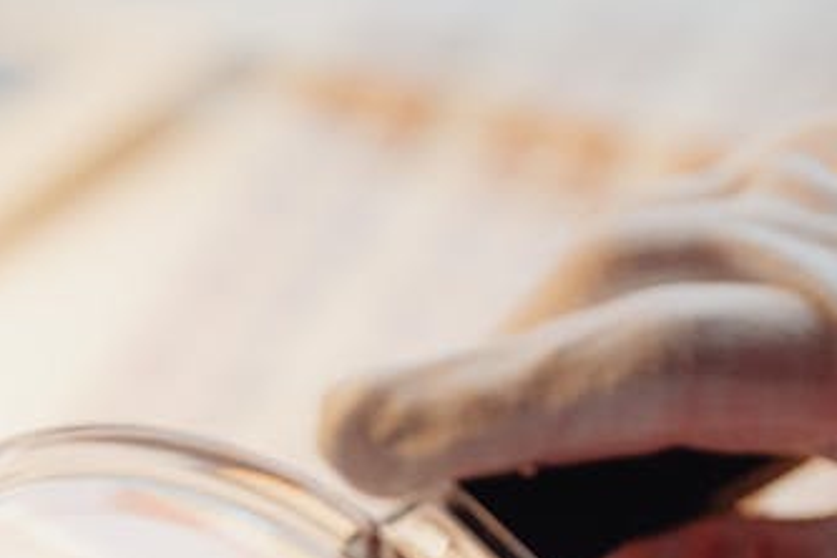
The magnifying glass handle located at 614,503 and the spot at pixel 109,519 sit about 6.4 cm from each other.
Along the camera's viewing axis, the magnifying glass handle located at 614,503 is 53.5 cm out.
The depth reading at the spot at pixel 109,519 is 55.0 cm.
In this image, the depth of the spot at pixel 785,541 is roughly 57.5 cm.
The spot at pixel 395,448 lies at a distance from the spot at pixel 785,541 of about 6.9 cm.
